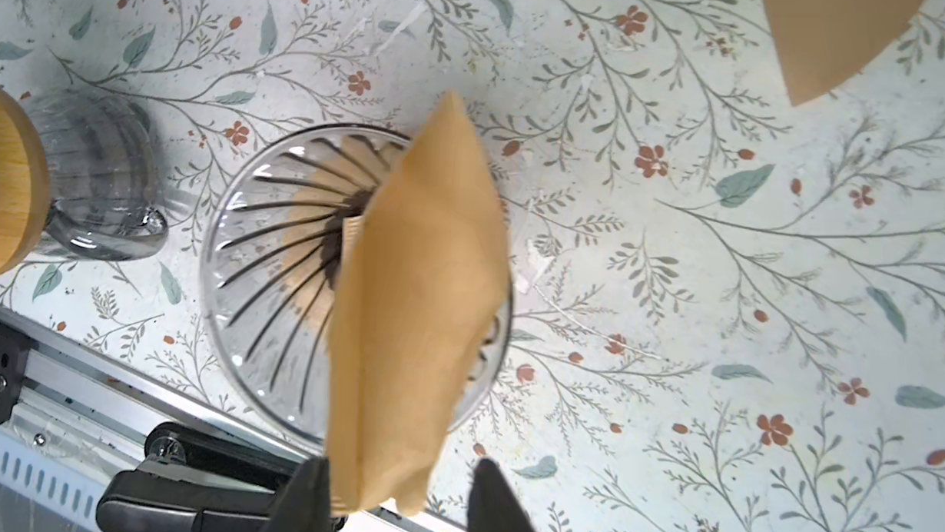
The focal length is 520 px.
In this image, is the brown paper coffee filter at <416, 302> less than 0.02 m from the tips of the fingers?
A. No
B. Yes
A.

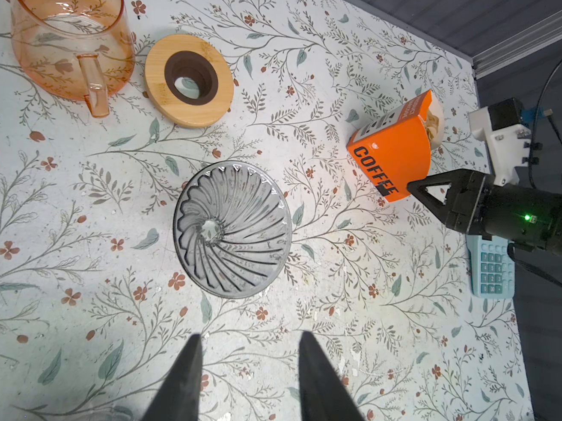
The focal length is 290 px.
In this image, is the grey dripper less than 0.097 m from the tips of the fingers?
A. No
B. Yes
A.

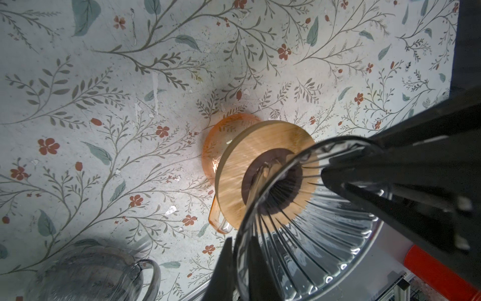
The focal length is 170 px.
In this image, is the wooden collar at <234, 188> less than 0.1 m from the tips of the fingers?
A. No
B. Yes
B.

